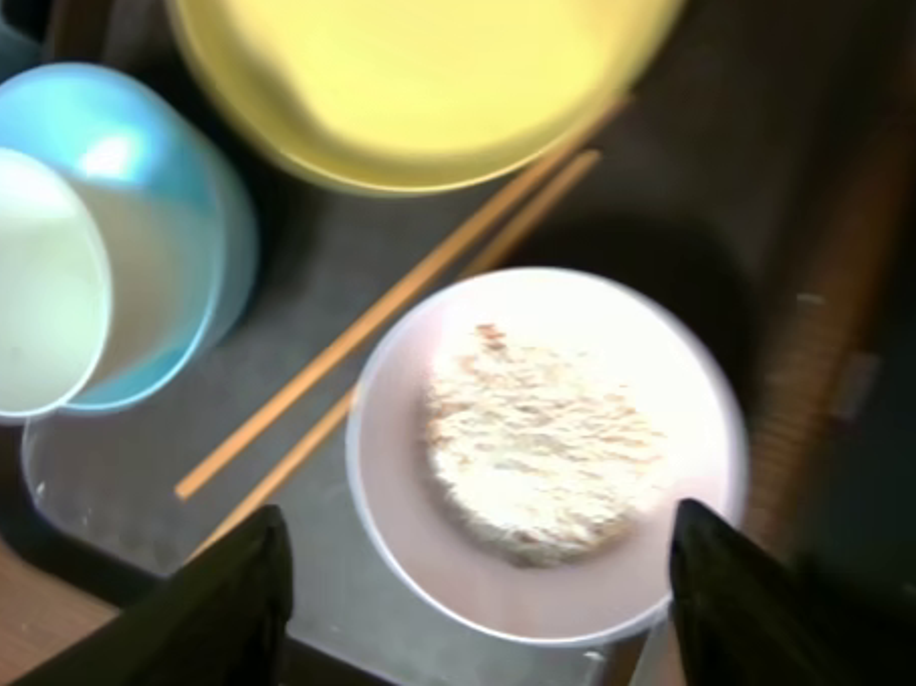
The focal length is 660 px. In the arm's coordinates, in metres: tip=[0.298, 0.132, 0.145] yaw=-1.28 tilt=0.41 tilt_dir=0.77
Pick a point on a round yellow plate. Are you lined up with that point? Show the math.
Round yellow plate: pixel (404, 71)
Going straight down, the gripper lands at: (546, 391)
Offset right in the picture ~ -0.054 m
Offset up in the picture ~ 0.115 m
Picture right, in the arm's axes = (cos(yaw), sin(yaw)) = (cos(-1.28), sin(-1.28)) = (0.287, -0.958)
Picture up, in the arm's axes = (-sin(yaw), cos(yaw)) = (0.958, 0.287)
Move = offset right * picture right + offset up * picture up = -0.054 * (0.287, -0.958) + 0.115 * (0.958, 0.287) = (0.095, 0.085) m
Goal = tip + move = (0.298, 0.132) + (0.095, 0.085) = (0.393, 0.217) m
Distance to move = sqrt(0.095**2 + 0.085**2) = 0.127 m
Lined up (within 0.02 m)? 0.127 >= 0.02, so no
